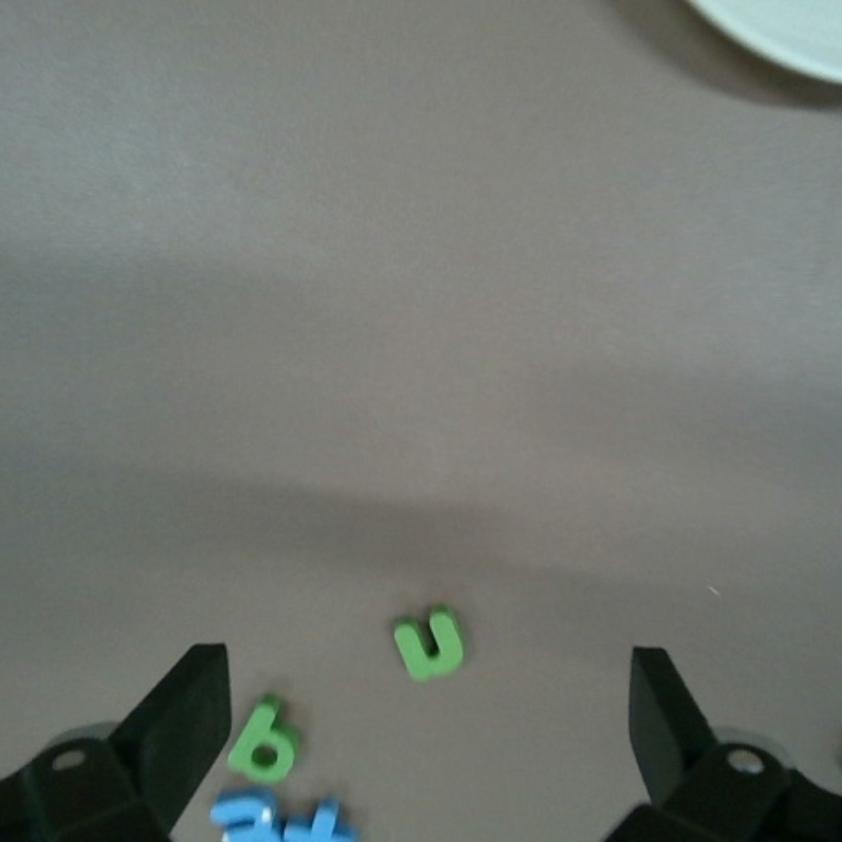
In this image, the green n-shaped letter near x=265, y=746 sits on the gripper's left.
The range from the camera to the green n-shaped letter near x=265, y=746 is 11 in.
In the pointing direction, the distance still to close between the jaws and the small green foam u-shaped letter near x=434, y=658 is 4 in.
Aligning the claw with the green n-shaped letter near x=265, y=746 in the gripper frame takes 3 in to the left and 3 in down.
